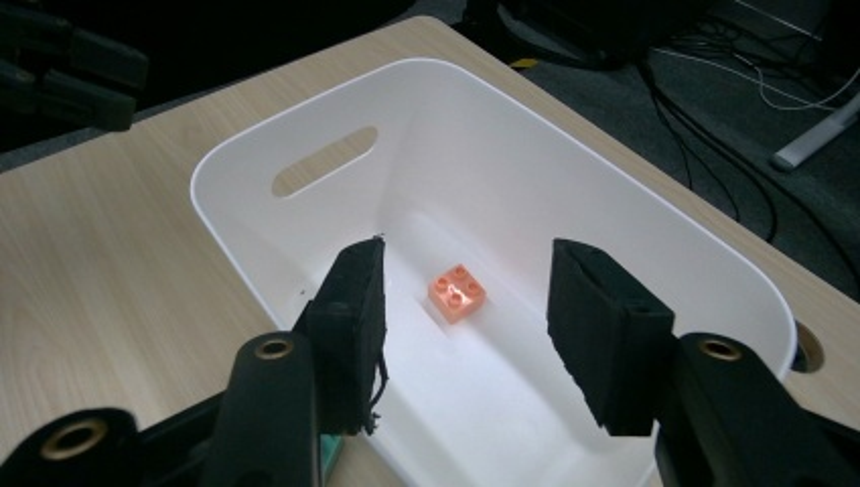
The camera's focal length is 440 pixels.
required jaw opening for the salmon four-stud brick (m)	0.034
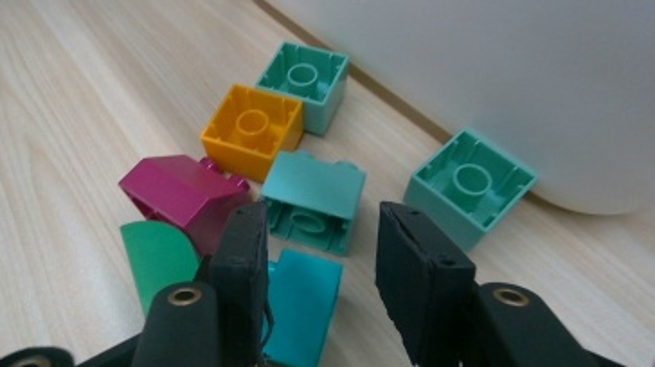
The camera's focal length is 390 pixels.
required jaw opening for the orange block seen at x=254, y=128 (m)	0.036
